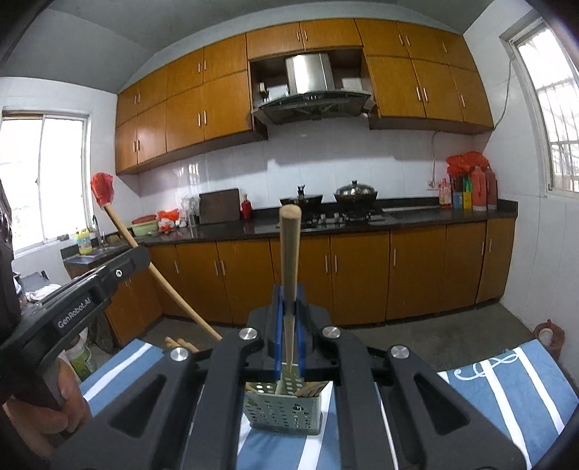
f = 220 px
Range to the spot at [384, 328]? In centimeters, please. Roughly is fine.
140 centimeters
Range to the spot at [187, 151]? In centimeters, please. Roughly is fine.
172 centimeters
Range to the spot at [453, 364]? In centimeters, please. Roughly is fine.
87 centimeters
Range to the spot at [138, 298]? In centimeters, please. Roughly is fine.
148 centimeters
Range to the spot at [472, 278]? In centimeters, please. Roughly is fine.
121 centimeters
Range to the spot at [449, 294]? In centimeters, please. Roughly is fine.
127 centimeters
